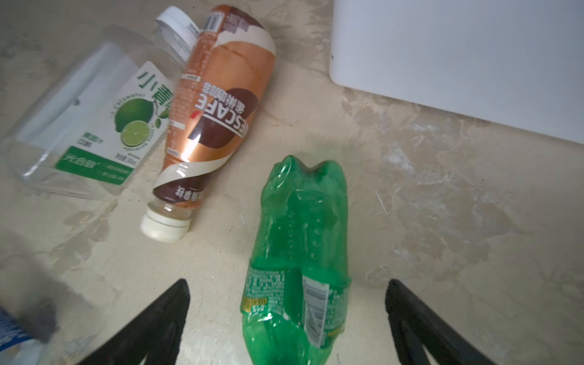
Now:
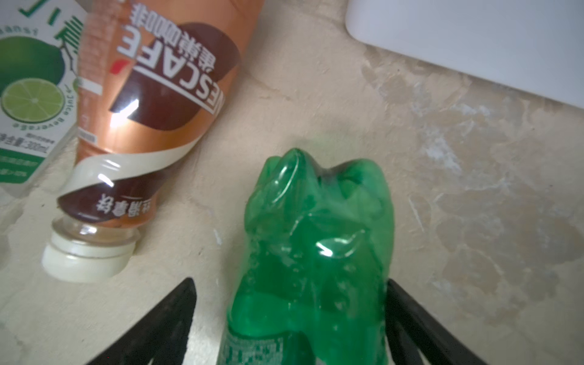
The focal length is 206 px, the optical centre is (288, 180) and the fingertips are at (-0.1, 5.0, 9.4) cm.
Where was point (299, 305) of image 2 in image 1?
[293, 249]
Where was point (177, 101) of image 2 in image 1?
[223, 131]
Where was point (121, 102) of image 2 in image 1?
[194, 133]
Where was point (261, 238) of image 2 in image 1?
[269, 209]
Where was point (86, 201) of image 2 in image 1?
[170, 189]
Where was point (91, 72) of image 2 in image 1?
[179, 118]
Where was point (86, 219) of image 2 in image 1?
[169, 201]
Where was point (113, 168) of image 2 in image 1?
[186, 170]
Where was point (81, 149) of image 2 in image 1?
[168, 160]
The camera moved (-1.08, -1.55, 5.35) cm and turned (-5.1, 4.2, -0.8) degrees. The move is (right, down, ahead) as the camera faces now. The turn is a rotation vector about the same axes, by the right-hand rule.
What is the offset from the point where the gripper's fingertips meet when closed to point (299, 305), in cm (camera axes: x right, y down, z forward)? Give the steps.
Same point in image 1: (293, 249)
Lens distortion: small
Without the rotation = (293, 249) rotated by (5.1, -4.2, 0.8) degrees = (277, 229)
Parallax in y = 229 - 305 = -76 px
Pixels from centre = 229 - 180 = 49 px
Depth = (focal length · move down - pixels from centre · move ahead) / parallax = (206 · (-1.55) - 49 · 5.35) / (-76) = (-319.3 - 262.15) / (-76) = -581.45 / (-76) = 7.7 cm
Right of the camera ≈ 0.4 cm
Down from the camera ≈ 4.4 cm
Offset = (right, down, depth) - fingertips = (0.4, 4.4, 7.7) - (-0.1, 5.0, 9.4) = (0.5, -0.6, -1.7) cm
Would the fingertips close on that exact spot? maybe
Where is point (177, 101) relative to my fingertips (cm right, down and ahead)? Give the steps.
Same point in image 1: (223, 131)
Lens distortion: small
Without the rotation = (223, 131) rotated by (5.1, -4.2, 0.8) degrees = (205, 108)
Parallax in x = 205 - 177 = 28 px
Pixels from centre = 205 - 288 = -83 px
Depth = (focal length · move right - pixels from centre · move ahead) / parallax = (206 · (-1.08) - (-83) · 5.35) / 28 = (-222.48 - (-444.05)) / 28 = 221.57 / 28 = 7.9 cm
Right of the camera ≈ -4.3 cm
Down from the camera ≈ -2.8 cm
Offset = (right, down, depth) - fingertips = (-4.3, -2.8, 7.9) - (-0.1, 5.0, 9.4) = (-4.2, -7.8, -1.5) cm
Would the fingertips close on that exact spot? no
